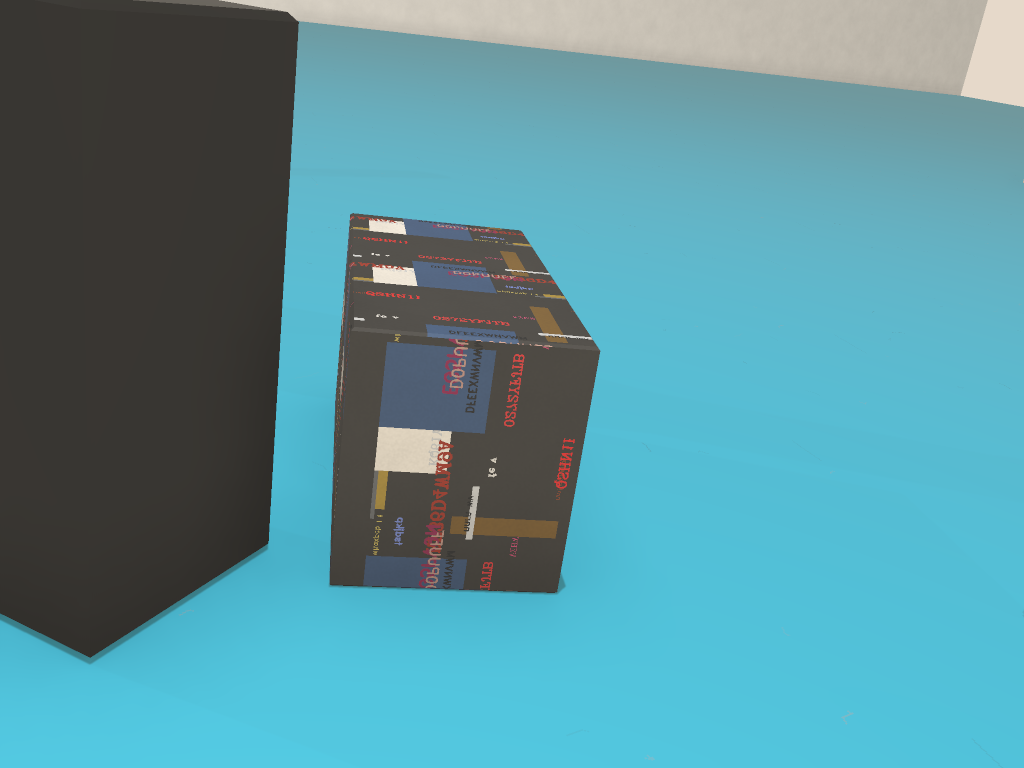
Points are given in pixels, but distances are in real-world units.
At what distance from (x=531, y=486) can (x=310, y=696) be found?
0.08 m

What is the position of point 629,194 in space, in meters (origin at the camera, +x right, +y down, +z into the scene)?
(0.110, -0.178, 0.950)

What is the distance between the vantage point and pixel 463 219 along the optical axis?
0.75 meters

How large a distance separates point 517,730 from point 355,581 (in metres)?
0.07

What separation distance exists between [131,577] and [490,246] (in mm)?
169

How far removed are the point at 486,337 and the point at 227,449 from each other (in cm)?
7.4

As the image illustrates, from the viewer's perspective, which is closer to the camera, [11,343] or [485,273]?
[11,343]

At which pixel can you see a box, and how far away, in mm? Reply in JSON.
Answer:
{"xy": [455, 410], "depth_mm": 268}

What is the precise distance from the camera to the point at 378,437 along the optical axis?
0.877 feet

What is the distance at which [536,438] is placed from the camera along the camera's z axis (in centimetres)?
27.4

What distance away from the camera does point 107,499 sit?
229mm

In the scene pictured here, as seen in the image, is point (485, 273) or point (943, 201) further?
point (943, 201)

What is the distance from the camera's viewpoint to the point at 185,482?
0.25 metres

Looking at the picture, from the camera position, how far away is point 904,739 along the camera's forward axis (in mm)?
254

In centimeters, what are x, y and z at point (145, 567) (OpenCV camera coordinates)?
(-9.0, 4.5, 24.7)

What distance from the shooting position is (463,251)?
343 millimetres

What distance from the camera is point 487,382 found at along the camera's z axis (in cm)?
26.6

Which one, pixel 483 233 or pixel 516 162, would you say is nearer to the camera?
pixel 483 233
